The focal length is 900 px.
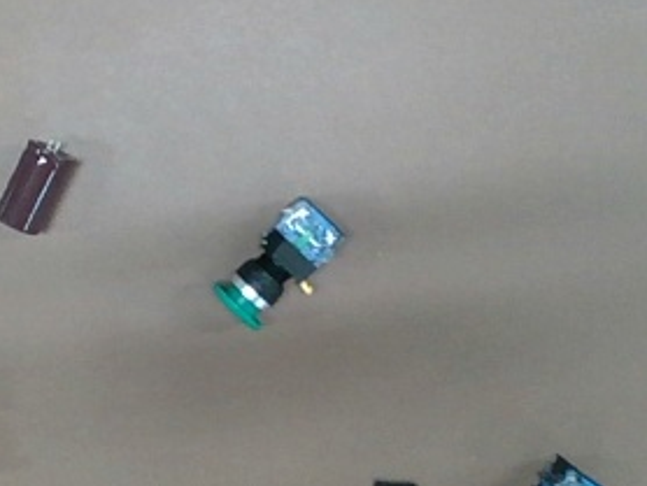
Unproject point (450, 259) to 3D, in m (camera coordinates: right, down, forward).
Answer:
(0.073, 0.009, 0.556)

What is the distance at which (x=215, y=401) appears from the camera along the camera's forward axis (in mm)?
557

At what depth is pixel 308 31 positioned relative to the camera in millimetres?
532

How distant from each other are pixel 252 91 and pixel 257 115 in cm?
1.4

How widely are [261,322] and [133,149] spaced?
0.130 meters

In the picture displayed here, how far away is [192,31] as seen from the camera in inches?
20.72

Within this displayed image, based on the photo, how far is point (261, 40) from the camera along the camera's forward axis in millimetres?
530

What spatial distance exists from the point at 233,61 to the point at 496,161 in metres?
0.166

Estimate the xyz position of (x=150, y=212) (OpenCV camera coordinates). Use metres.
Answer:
(-0.105, -0.018, 0.539)

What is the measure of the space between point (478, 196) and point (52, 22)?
0.902 feet

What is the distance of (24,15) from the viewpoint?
20.36 inches

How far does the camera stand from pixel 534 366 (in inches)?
22.38

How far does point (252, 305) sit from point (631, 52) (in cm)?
26.4

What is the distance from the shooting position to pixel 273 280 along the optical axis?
1.720 ft

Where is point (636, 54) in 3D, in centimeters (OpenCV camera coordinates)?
(17.9, -11.0, 54.9)

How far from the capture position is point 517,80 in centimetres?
54.5

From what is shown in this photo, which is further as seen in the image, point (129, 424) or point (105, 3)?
point (129, 424)

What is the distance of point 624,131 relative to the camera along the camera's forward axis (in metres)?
0.554

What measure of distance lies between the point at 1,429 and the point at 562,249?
35.8 centimetres
